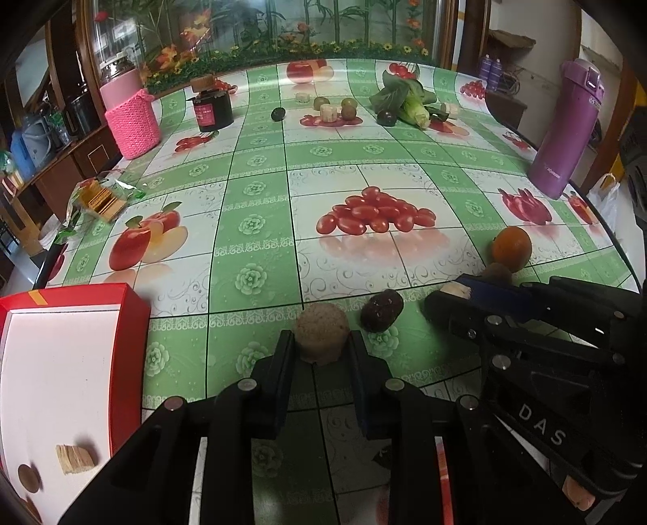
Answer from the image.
Please tell me the depth of pixel (392,245) as seen from the camera. Roughly is fine. ~17 centimeters
In this photo, does pixel (271,331) lie less than 26 centimeters from the point the shot was taken from? Yes
need distance pixel (392,245) to pixel (128,171)
Roughly is fine. ~37 centimeters
How far are pixel (423,315) and pixel (267,227) from each other? Roughly is fine. ~12 centimeters
Next, the distance between pixel (371,167) and pixel (271,331). Roughly is fine. ~18 centimeters
